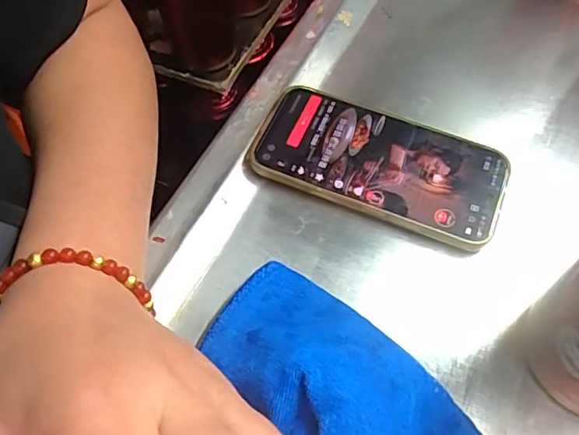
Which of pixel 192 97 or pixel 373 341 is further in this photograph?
pixel 192 97

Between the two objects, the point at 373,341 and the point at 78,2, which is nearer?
the point at 373,341

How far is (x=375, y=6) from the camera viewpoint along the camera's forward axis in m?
0.423

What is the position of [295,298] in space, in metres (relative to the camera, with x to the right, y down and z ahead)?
(0.003, 0.044, 0.286)

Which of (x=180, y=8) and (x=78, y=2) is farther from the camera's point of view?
(x=180, y=8)

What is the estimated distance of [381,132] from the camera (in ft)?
1.158

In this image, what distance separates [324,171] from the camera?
0.334 meters

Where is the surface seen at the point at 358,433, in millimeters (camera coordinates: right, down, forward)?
(27, 85, 209)

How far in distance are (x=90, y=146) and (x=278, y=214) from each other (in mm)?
121

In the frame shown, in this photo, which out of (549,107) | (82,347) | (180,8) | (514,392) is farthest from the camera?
(180,8)

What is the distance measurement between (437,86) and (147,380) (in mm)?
306

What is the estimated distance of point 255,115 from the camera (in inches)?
14.22

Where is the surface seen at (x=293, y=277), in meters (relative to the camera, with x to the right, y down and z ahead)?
(0.002, 0.034, 0.295)

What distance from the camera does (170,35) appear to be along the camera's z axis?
569mm

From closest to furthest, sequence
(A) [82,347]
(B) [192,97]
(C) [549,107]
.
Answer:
(A) [82,347] → (C) [549,107] → (B) [192,97]

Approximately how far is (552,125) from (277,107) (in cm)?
19.5

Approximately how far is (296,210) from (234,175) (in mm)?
46

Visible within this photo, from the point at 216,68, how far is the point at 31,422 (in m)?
0.501

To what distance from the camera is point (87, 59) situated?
0.948 feet

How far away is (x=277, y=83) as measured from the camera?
376mm

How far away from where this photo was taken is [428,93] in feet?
1.234

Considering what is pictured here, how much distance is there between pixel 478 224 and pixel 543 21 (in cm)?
21.2

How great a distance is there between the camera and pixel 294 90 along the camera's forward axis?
1.195ft
